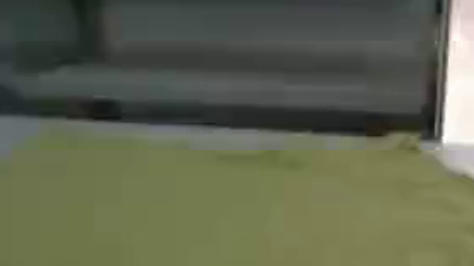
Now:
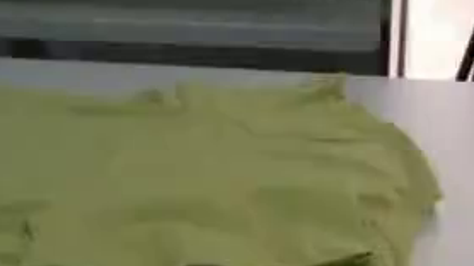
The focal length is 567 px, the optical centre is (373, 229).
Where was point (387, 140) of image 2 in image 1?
[463, 191]
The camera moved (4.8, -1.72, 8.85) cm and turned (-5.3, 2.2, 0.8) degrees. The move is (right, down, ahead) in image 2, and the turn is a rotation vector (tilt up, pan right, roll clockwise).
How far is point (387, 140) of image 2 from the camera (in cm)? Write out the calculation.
Same point in image 1: (463, 191)
Lens distortion: small
Without the rotation = (463, 191) rotated by (5.3, -2.2, -0.8) degrees = (441, 137)
Shift in x = 441 - 387 = 54 px
Pixels from centre = 441 - 373 = 68 px
Depth = (focal length × move right - pixels from centre × move ahead) / shift = (567 × 4.8 - 68 × 8.85) / 54 = (2721.6 - 601.8) / 54 = 2119.8 / 54 = 39.3 cm
